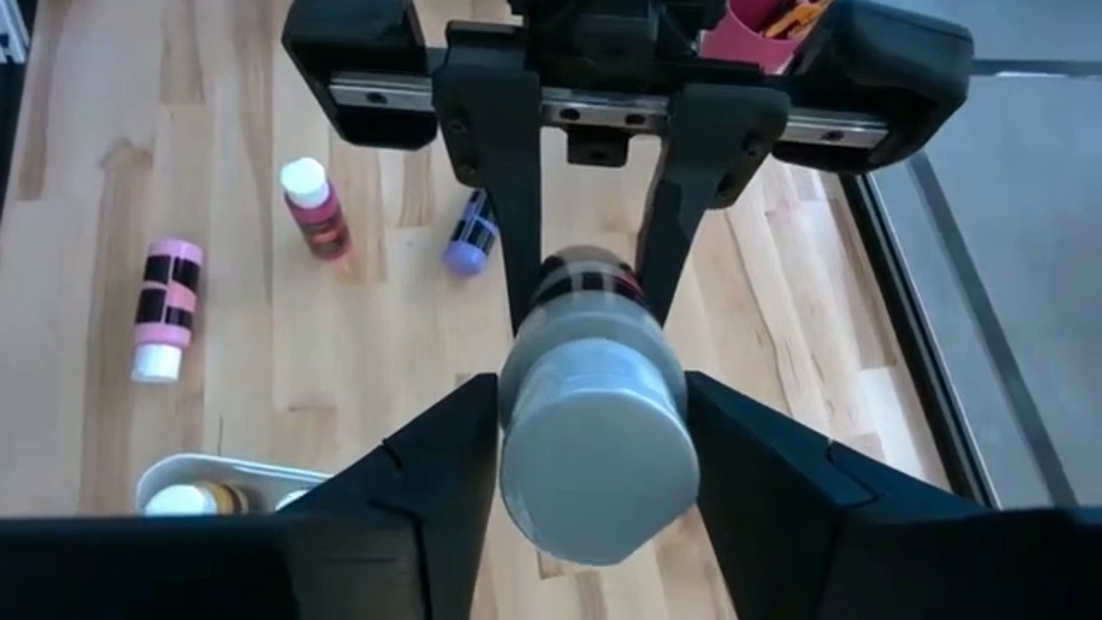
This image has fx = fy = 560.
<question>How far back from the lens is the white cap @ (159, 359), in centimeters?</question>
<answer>37.5</answer>
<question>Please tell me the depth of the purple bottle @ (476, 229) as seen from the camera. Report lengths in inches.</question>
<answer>17.5</answer>
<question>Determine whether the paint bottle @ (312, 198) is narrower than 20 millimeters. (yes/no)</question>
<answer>No</answer>
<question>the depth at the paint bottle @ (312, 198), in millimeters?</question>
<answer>368</answer>
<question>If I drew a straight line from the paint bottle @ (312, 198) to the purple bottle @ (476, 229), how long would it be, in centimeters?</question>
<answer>12.4</answer>
